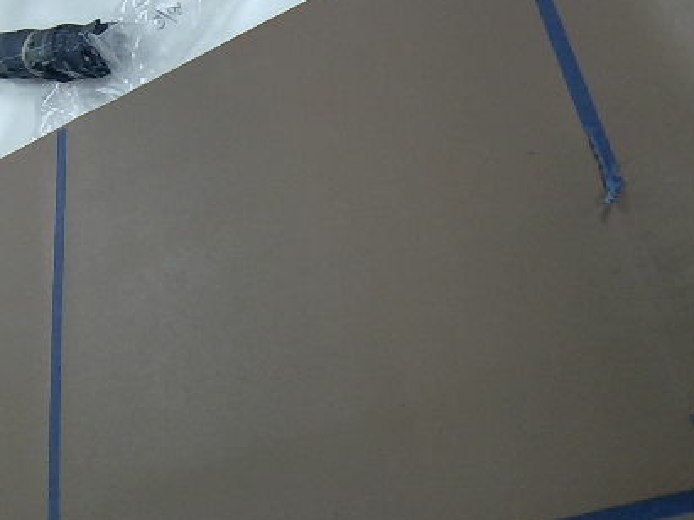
Say which is more distant from the camera: the point at [68, 382] or the point at [54, 34]. Reply in plain English.
The point at [54, 34] is further.
depth of the point at [73, 446]
Round it. Reply in plain English.
Roughly 53 cm.
Is the point at [289, 95] at less than 30 cm from the camera?
no
If I drew a straight line from the point at [54, 34] to the point at [156, 426], how long would it be? Round it. Reply in plain English.
I get 48 cm.
How far away from the viewer does the point at [507, 397] sit? Round it. Reply in plain English.
Approximately 41 cm.
